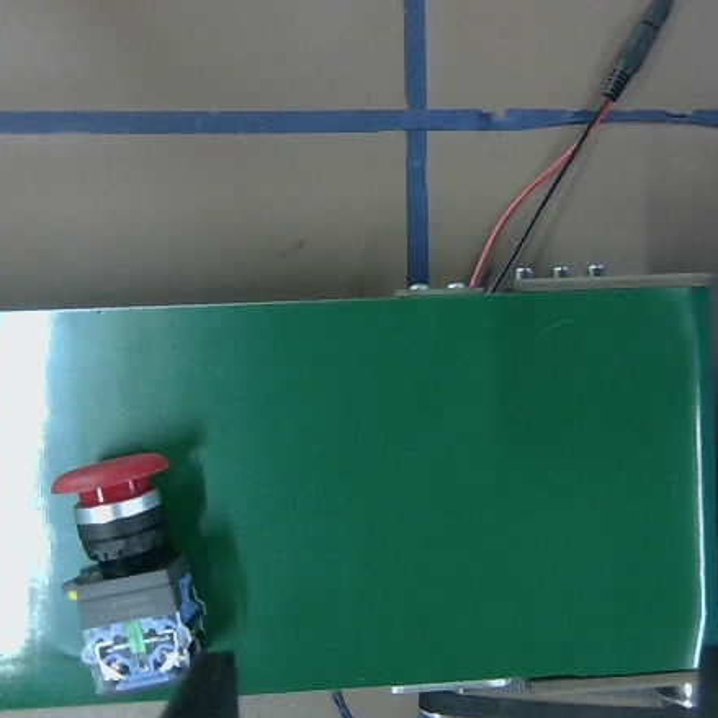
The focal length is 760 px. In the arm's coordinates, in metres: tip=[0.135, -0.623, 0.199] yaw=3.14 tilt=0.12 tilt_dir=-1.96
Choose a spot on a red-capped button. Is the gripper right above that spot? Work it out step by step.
Red-capped button: at (112, 481)
Spot straight below the gripper: (425, 549)
Error right in the picture ≈ -0.114 m
Error up in the picture ≈ 0.031 m
Picture right, in the arm's axes = (cos(yaw), sin(yaw)) = (cos(3.14), sin(3.14)) = (-1.000, 0.002)
Picture up, in the arm's axes = (-sin(yaw), cos(yaw)) = (-0.002, -1.000)
Move = error right * picture right + error up * picture up = -0.114 * (-1.000, 0.002) + 0.031 * (-0.002, -1.000) = (0.114, -0.031) m
Goal = tip + move = (0.135, -0.623) + (0.114, -0.031) = (0.249, -0.654) m
Length of the move = sqrt(0.114^2 + (-0.031)^2) = 0.118 m
Lined up (within 0.02 m)? 0.118 >= 0.02, so no
